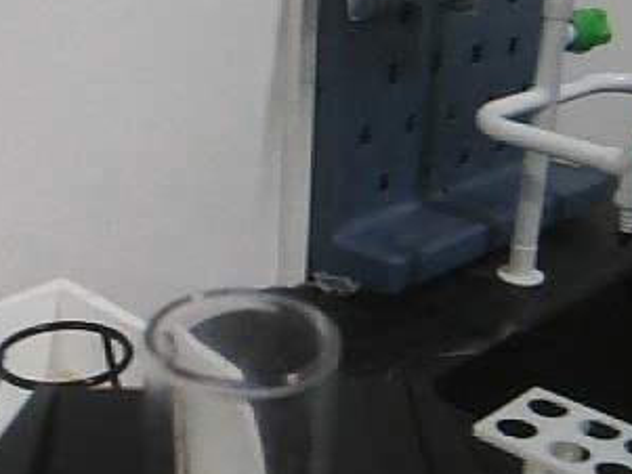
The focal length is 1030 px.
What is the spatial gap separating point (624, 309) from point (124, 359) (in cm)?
63.2

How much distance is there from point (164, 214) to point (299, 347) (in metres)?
0.777

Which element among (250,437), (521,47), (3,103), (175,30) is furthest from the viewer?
(521,47)

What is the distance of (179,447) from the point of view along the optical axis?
0.317ft

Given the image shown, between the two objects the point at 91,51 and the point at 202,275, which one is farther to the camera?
the point at 202,275

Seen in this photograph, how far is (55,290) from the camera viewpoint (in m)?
0.723

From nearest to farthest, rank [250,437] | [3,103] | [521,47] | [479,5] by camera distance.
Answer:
[250,437] < [3,103] < [479,5] < [521,47]

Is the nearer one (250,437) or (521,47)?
(250,437)

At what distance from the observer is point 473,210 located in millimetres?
1083

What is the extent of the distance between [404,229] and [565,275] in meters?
0.167

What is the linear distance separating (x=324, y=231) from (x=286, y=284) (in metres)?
0.066

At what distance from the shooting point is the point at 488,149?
46.17 inches

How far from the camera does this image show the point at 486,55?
111.1 cm

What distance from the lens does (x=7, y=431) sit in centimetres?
10.5

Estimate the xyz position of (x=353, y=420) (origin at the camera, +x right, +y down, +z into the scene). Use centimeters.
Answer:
(0.4, 1.9, 10.6)

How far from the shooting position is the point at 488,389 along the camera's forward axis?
909 mm

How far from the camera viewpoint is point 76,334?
0.639 metres

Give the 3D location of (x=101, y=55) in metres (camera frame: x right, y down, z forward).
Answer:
(-0.162, -0.138, 0.776)

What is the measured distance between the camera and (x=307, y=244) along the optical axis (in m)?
0.999

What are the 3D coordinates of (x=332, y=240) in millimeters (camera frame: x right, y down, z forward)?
(17, 3, 989)

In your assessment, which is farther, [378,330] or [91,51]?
[378,330]

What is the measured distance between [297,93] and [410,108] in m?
0.151

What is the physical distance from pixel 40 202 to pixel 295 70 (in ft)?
0.901
